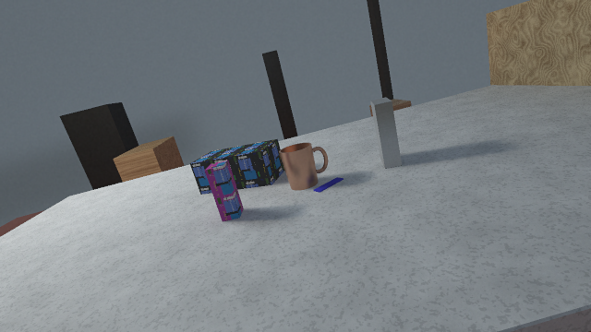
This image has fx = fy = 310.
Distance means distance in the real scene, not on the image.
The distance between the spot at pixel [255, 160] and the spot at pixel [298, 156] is 6.0 inches.
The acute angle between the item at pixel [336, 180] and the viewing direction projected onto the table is 56°.
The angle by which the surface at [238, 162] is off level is 90°.
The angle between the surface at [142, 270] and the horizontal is 0°.
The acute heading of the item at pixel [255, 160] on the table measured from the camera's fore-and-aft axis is 70°.
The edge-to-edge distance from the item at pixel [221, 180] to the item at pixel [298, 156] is 4.7 inches.
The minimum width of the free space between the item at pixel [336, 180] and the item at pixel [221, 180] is 6.4 inches.
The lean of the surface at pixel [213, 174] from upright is 0°.
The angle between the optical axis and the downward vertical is 74°.
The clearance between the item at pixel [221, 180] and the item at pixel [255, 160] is 5.1 inches.
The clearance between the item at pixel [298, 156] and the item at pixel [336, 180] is 0.9 inches.
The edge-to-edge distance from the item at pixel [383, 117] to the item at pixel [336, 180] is 3.9 inches.
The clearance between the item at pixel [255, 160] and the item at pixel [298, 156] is 2.3 inches.
